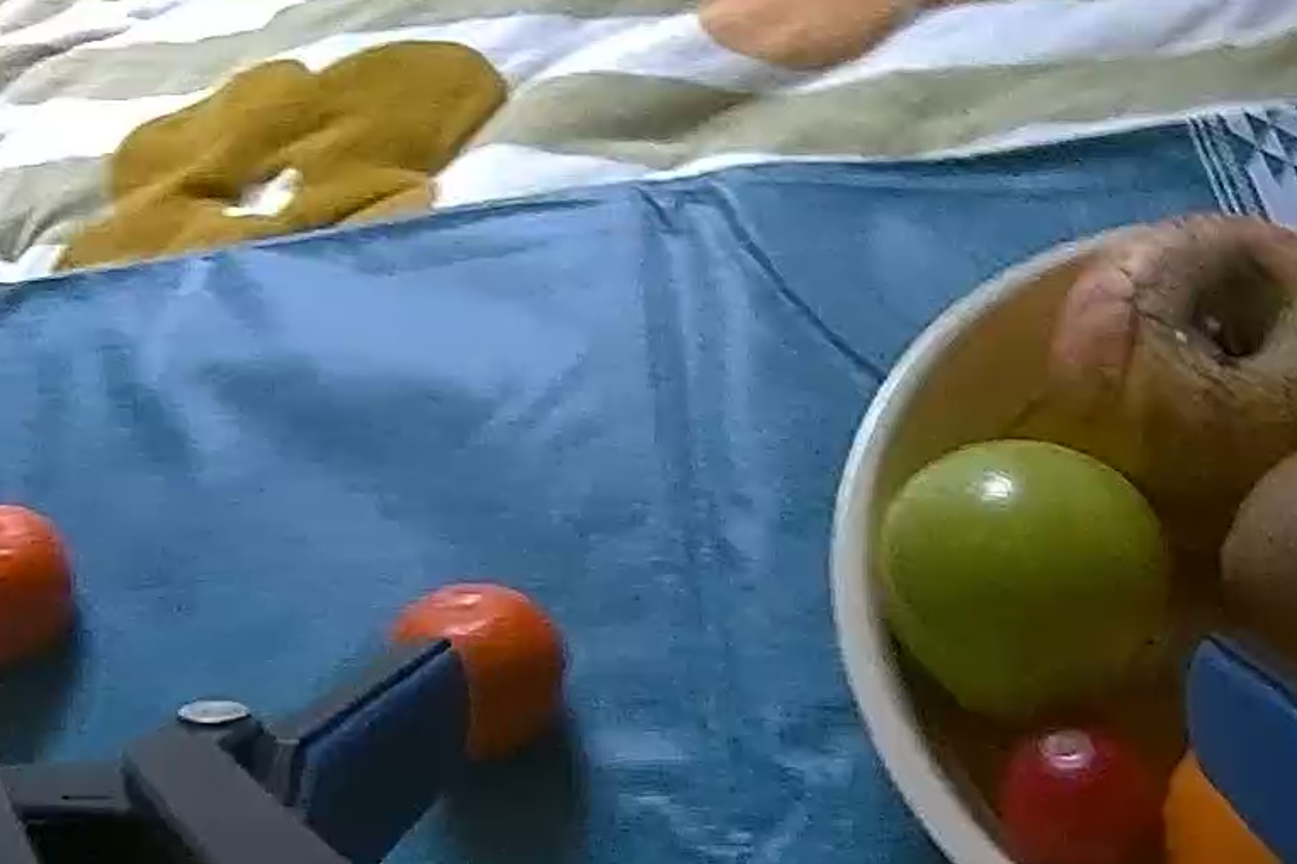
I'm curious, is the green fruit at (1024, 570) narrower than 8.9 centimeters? yes
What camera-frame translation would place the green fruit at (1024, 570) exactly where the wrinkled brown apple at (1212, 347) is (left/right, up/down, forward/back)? 4.1 centimeters to the right, 4.0 centimeters up, 2.0 centimeters forward
